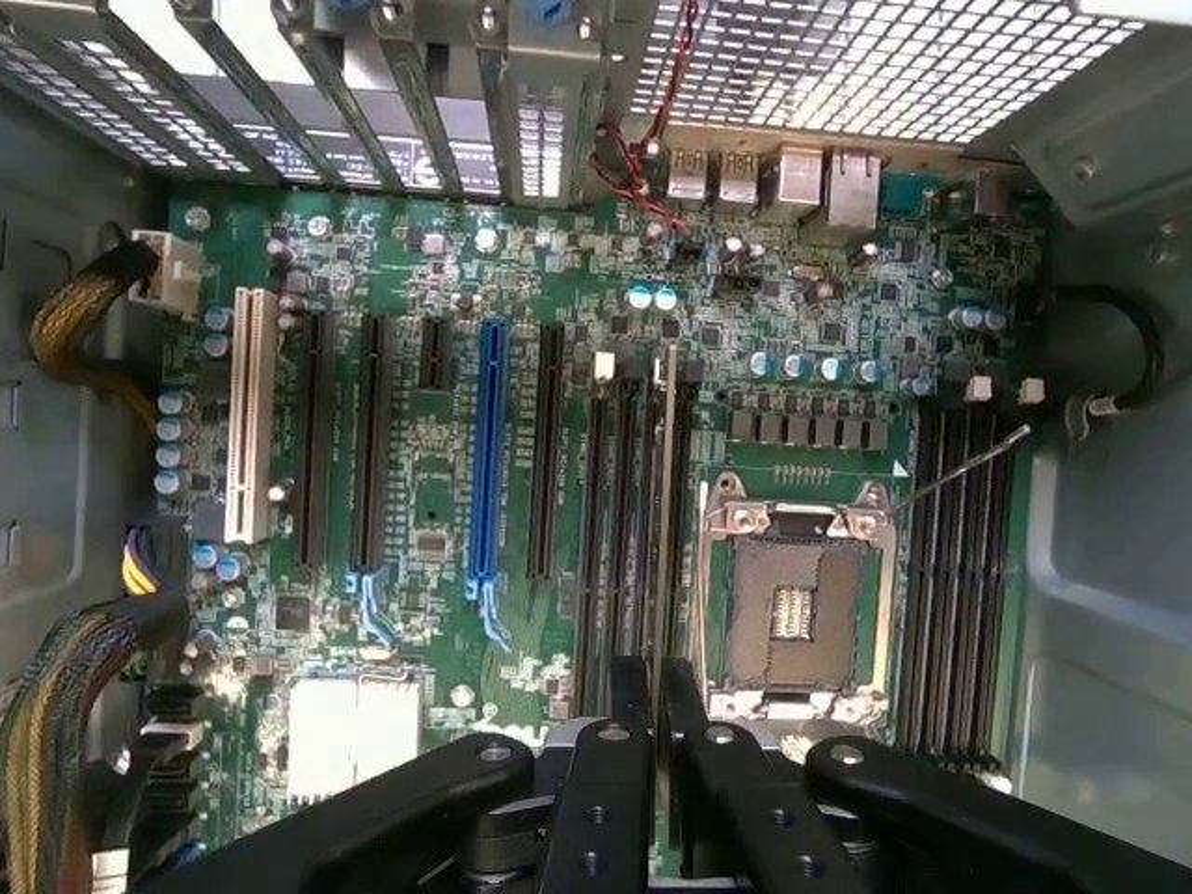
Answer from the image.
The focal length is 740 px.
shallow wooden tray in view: false
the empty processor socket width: 2 inches
